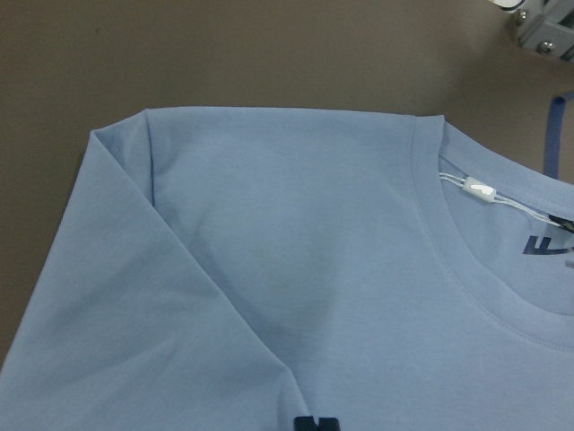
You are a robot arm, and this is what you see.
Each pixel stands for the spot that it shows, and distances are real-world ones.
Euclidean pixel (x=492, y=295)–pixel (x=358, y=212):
8.3 cm.
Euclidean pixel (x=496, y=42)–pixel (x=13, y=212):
30.3 cm.
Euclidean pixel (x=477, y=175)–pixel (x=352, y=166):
7.5 cm.
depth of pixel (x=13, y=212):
19.6 cm.
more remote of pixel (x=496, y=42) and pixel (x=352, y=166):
Pixel (x=496, y=42).
